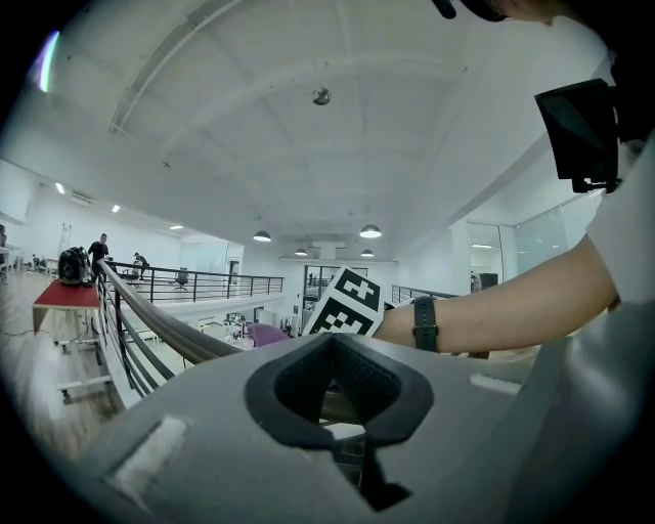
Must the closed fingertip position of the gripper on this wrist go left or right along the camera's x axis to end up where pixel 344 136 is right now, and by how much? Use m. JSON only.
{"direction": "right", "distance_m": 0.265}

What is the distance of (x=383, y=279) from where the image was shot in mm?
6875

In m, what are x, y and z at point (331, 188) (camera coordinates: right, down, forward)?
(0.053, -1.822, 3.821)

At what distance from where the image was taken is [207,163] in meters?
2.736

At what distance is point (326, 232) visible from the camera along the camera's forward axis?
21.976 feet

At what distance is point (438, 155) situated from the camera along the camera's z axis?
78.46 inches

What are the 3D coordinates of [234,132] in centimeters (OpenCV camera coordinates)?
(-174.1, -233.9, 211.8)

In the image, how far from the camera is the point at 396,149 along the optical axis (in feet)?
7.974

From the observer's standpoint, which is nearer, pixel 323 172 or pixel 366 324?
pixel 366 324

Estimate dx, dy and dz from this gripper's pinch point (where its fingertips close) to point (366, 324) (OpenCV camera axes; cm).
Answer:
(3.5, 2.2, 5.5)

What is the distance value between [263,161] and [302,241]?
4.921m

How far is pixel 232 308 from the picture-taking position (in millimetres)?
4522

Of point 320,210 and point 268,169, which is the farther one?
point 320,210

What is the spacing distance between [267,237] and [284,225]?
7.664ft

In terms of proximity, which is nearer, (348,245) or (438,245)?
(438,245)

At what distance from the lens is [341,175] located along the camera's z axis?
3.327m

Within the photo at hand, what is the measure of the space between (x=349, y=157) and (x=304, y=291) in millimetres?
6435

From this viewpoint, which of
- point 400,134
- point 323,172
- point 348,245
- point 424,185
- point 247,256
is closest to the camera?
point 400,134

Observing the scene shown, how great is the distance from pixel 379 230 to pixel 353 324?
3434mm

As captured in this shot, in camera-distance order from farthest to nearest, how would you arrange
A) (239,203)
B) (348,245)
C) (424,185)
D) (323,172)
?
(348,245) > (239,203) > (323,172) > (424,185)

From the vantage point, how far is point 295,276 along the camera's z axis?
7.821m

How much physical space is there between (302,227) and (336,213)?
1.882m

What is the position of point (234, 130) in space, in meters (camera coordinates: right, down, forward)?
(-1.720, -2.348, 2.075)

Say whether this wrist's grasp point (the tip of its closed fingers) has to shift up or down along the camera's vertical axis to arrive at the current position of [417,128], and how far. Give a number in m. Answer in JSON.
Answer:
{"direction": "up", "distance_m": 2.200}

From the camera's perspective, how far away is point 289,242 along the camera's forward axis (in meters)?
7.822

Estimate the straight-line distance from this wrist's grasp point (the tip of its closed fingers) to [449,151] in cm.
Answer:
283.4

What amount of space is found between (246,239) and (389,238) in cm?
574.7
